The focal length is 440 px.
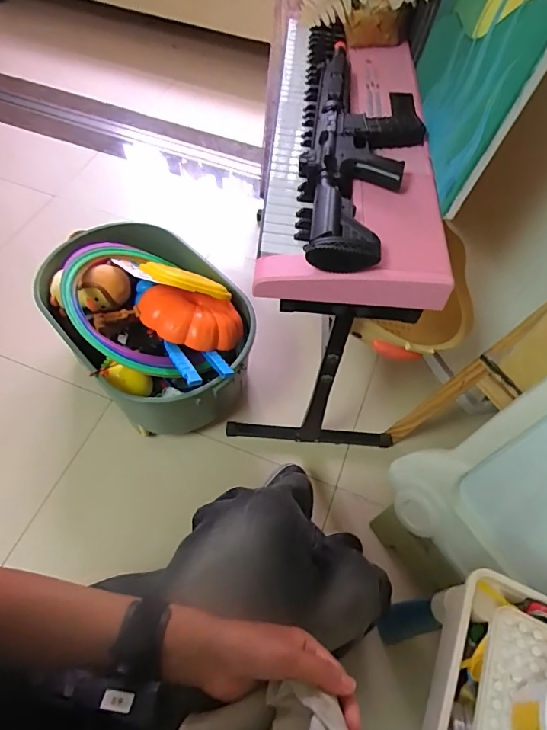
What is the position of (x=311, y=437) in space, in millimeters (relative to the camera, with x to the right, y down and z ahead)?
(91, 175, 1065)

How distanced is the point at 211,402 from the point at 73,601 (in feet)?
2.242

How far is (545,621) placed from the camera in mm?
491

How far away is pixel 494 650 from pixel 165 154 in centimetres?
159.1

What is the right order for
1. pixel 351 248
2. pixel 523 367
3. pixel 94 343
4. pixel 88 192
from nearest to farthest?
pixel 351 248 → pixel 523 367 → pixel 94 343 → pixel 88 192

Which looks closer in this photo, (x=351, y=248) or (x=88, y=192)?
(x=351, y=248)

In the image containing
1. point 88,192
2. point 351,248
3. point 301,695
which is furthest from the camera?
point 88,192

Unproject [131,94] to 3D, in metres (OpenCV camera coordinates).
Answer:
(-0.534, -1.018, 1.667)

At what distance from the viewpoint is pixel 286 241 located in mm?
619

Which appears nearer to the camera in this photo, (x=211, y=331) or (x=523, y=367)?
(x=523, y=367)

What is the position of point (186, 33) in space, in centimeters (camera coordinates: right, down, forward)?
(-35.6, -135.3, 181.4)

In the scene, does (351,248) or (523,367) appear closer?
(351,248)

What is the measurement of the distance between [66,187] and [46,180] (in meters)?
0.067

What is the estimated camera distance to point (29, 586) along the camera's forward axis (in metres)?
0.373

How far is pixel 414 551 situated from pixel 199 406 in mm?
555

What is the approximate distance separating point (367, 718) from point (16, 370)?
1063 millimetres

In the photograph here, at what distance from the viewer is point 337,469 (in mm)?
1051

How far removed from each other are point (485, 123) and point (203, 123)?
4.499 feet

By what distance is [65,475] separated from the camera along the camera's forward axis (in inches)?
39.50

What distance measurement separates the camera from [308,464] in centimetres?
104.7

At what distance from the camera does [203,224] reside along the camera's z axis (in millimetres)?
1519

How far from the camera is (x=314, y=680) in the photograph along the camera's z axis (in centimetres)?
34.3

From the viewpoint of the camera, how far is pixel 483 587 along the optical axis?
523 millimetres
